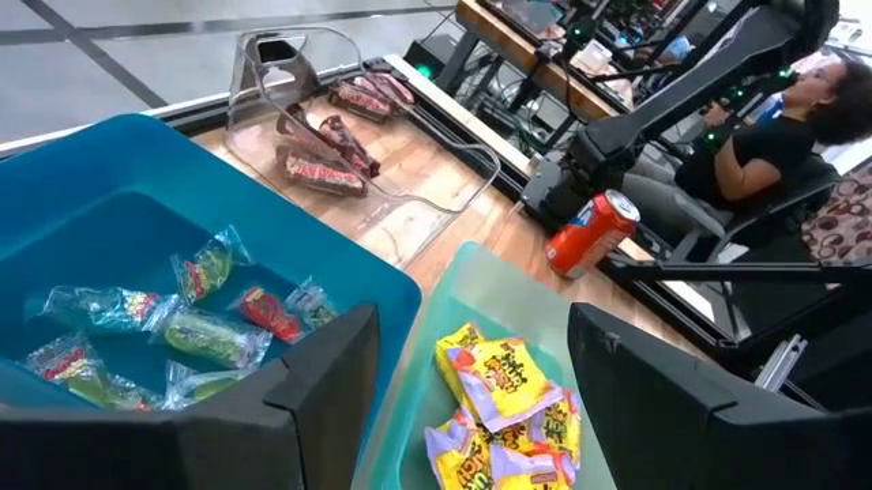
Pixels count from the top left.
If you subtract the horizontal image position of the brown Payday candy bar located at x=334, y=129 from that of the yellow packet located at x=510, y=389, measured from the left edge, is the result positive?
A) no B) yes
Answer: B
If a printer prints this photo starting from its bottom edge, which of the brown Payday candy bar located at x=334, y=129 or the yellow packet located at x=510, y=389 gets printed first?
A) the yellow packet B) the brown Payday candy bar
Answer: A
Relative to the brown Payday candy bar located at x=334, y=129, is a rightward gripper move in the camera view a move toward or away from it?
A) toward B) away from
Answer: B
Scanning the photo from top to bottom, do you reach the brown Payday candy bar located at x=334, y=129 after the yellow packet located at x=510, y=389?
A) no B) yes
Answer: A
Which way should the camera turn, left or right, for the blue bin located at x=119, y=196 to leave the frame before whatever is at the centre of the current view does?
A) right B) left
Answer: A
